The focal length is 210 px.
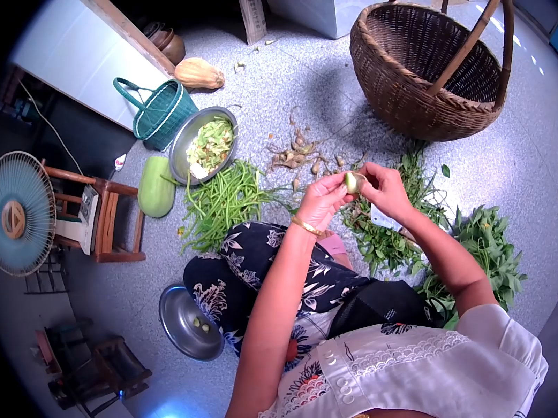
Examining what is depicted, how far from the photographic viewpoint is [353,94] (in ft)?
2.39

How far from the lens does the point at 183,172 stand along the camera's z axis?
2.774 ft

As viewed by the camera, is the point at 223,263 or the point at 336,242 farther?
the point at 336,242

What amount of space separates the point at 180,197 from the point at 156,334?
0.71 m

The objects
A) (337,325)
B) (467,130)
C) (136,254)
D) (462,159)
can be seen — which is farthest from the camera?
(136,254)

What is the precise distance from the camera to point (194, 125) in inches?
32.46

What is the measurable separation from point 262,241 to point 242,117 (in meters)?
0.66

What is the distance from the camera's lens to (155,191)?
748mm

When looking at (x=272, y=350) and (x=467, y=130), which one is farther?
(x=467, y=130)

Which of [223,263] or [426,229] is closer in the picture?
[426,229]

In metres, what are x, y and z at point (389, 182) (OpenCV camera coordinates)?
(0.171, -0.043, 0.300)

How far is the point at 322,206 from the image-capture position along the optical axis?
0.34 metres

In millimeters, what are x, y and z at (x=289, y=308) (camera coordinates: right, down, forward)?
(14, 157, 313)

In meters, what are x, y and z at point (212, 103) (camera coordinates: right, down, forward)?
(-0.331, -0.504, 0.901)

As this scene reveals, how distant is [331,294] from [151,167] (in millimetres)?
797

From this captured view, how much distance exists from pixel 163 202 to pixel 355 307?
79.2 cm

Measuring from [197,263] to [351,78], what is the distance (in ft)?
2.84

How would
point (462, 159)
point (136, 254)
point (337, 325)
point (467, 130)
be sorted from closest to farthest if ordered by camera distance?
point (337, 325) → point (467, 130) → point (462, 159) → point (136, 254)

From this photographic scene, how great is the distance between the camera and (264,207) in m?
0.77

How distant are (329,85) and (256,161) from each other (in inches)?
17.21

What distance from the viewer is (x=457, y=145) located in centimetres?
58.5

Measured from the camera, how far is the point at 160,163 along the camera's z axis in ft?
2.52

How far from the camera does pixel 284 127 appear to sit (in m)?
0.79
